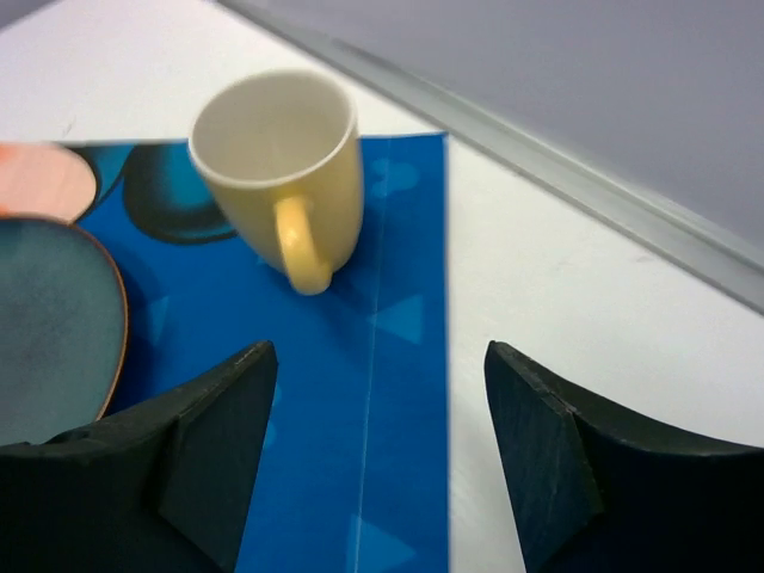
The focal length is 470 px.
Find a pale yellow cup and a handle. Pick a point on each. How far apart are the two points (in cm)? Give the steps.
Pale yellow cup: at (275, 152), depth ≈ 25.7 cm
Handle: at (308, 273), depth ≈ 20.8 cm
Offset in the image plane ≈ 7.3 cm
Depth offset = 25.7 − 20.8 = 4.9 cm
Distance = √(offset in the image plane² + depth offset²) = √(7.3² + 4.9²) = 8.8 cm
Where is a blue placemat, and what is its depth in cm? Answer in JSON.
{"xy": [351, 498], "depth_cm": 23.2}
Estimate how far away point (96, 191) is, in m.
0.346
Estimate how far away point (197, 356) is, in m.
0.274
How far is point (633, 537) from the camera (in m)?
0.063
